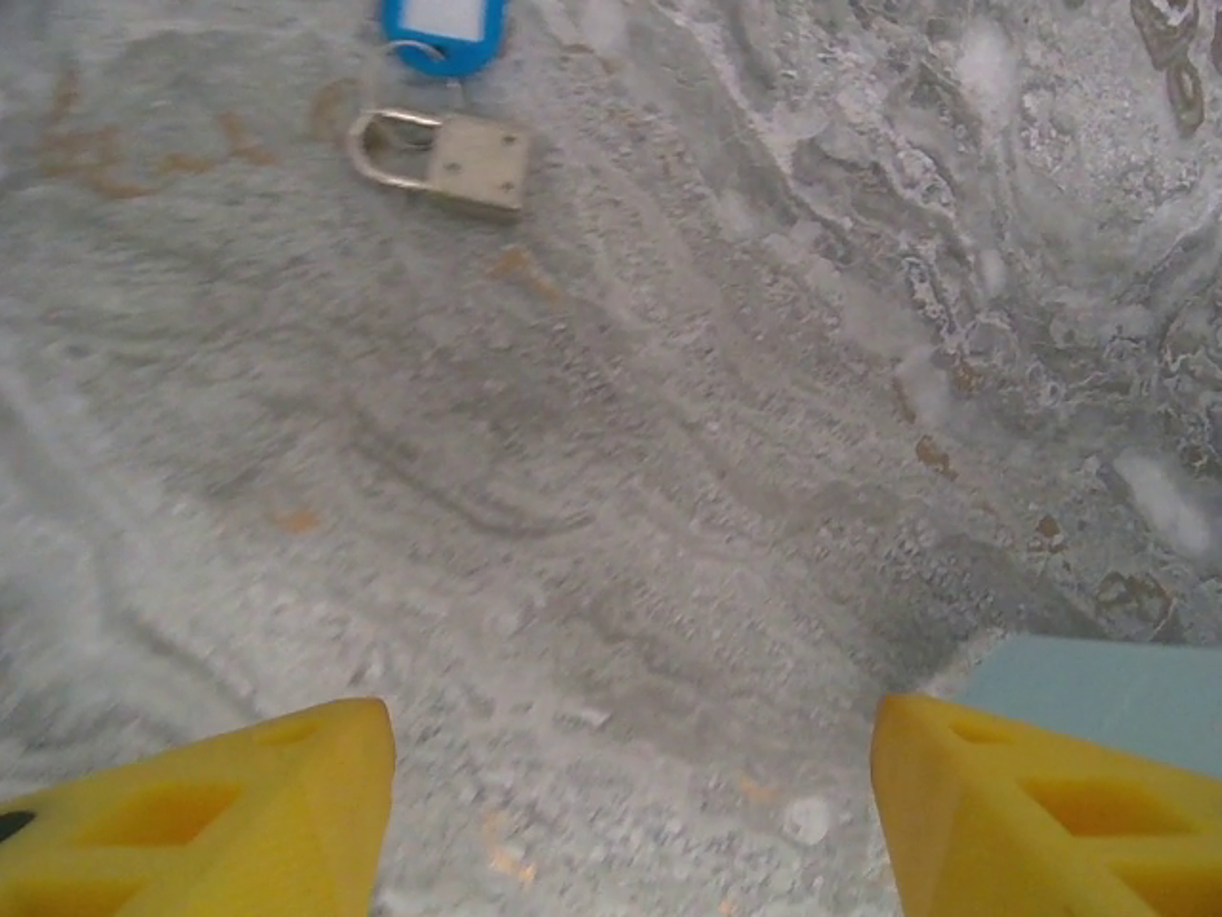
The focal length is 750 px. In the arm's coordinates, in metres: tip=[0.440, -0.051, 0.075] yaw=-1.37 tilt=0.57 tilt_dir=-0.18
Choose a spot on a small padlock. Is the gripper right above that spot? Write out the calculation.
Small padlock: pixel (442, 157)
Spot straight below the gripper: (565, 661)
Offset right in the image ≈ -0.025 m
Offset up in the image ≈ 0.095 m
Image right, in the arm's axes = (cos(yaw), sin(yaw)) = (cos(-1.37), sin(-1.37)) = (0.199, -0.980)
Image up, in the arm's axes = (-sin(yaw), cos(yaw)) = (0.980, 0.199)
Move = offset right × image right + offset up × image up = -0.025 × (0.199, -0.980) + 0.095 × (0.980, 0.199) = (0.088, 0.043) m
Goal = tip + move = (0.440, -0.051) + (0.088, 0.043) = (0.528, -0.008) m
Length of the move = √(0.088² + 0.043²) = 0.098 m
Lined up (within 0.02 m)? 0.098 ≥ 0.02, so no
